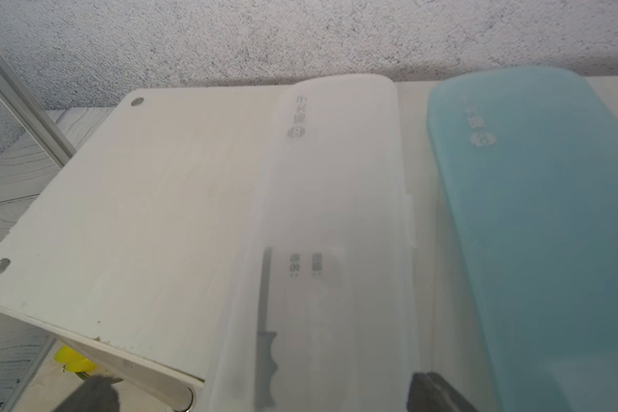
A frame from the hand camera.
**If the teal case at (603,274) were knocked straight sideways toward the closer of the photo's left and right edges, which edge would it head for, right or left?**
Right

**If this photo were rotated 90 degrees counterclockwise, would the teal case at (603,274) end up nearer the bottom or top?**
Top

